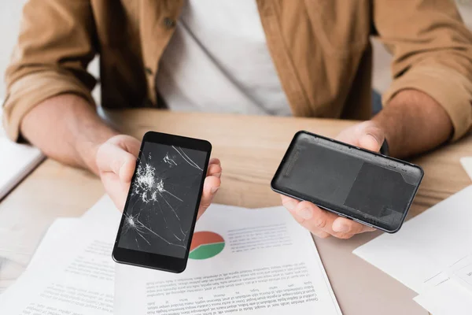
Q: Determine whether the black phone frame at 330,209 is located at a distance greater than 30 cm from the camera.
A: Yes.
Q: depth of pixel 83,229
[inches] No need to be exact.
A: About 29 in.
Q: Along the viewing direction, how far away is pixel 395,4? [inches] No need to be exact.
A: About 36 in.
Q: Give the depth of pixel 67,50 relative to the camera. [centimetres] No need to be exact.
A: About 95 cm.
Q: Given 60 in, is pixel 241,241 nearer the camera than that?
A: Yes.
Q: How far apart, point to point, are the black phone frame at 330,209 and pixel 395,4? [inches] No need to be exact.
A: About 16 in.
